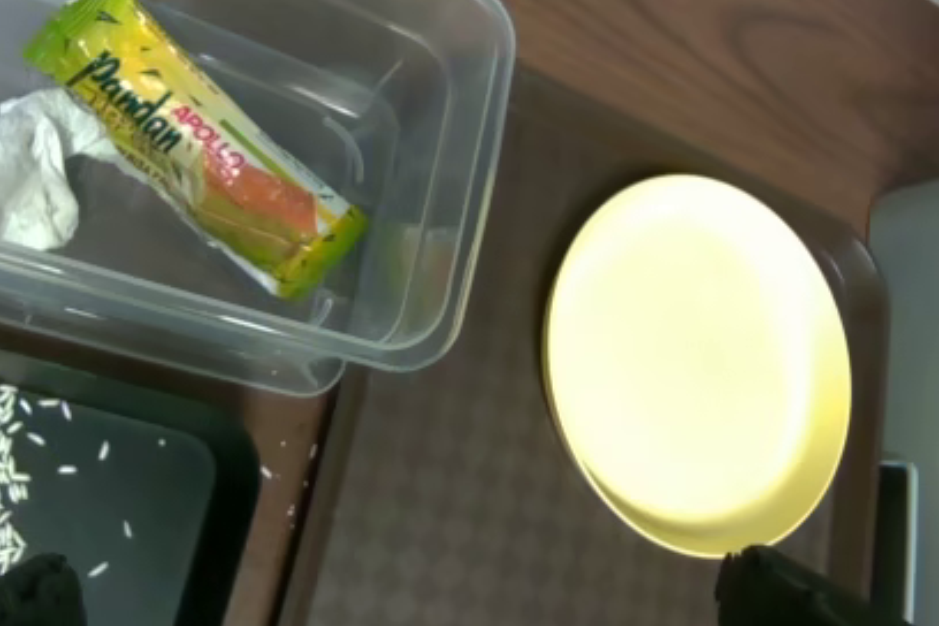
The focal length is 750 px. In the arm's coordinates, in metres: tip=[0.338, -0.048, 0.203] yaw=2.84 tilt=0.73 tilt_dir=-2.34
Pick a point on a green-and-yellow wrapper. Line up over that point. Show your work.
Green-and-yellow wrapper: at (245, 194)
Going straight down, the gripper lands at: (187, 503)
Gap right in the picture ≈ 0.013 m
Gap up in the picture ≈ 0.120 m
Picture right, in the arm's axes = (cos(yaw), sin(yaw)) = (cos(2.84), sin(2.84)) = (-0.955, 0.297)
Picture up, in the arm's axes = (-sin(yaw), cos(yaw)) = (-0.297, -0.955)
Move = gap right × picture right + gap up × picture up = 0.013 × (-0.955, 0.297) + 0.120 × (-0.297, -0.955) = (-0.048, -0.111) m
Goal = tip + move = (0.338, -0.048) + (-0.048, -0.111) = (0.290, -0.159) m
Length of the move = √((-0.048)² + (-0.111)²) = 0.121 m
Already lined up (within 0.02 m)? 0.121 ≥ 0.02, so no
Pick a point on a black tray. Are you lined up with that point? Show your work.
Black tray: at (173, 484)
Going straight down, the gripper lands at: (187, 503)
Gap right in the picture ≈ -0.005 m
Gap up in the picture ≈ 0.007 m
Picture right, in the arm's axes = (cos(yaw), sin(yaw)) = (cos(2.84), sin(2.84)) = (-0.955, 0.297)
Picture up, in the arm's axes = (-sin(yaw), cos(yaw)) = (-0.297, -0.955)
Move = gap right × picture right + gap up × picture up = -0.005 × (-0.955, 0.297) + 0.007 × (-0.297, -0.955) = (0.003, -0.008) m
Goal = tip + move = (0.338, -0.048) + (0.003, -0.008) = (0.341, -0.056) m
Length of the move = √(0.003² + (-0.008)²) = 0.009 m
Lined up (within 0.02 m)? 0.009 < 0.02, so yes
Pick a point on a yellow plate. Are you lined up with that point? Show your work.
Yellow plate: at (696, 337)
Going straight down, the gripper lands at: (187, 503)
Gap right in the picture ≈ 0.251 m
Gap up in the picture ≈ 0.082 m
Picture right, in the arm's axes = (cos(yaw), sin(yaw)) = (cos(2.84), sin(2.84)) = (-0.955, 0.297)
Picture up, in the arm's axes = (-sin(yaw), cos(yaw)) = (-0.297, -0.955)
Move = gap right × picture right + gap up × picture up = 0.251 × (-0.955, 0.297) + 0.082 × (-0.297, -0.955) = (-0.264, -0.004) m
Goal = tip + move = (0.338, -0.048) + (-0.264, -0.004) = (0.074, -0.052) m
Length of the move = √((-0.264)² + (-0.004)²) = 0.264 m
Lined up (within 0.02 m)? 0.264 ≥ 0.02, so no
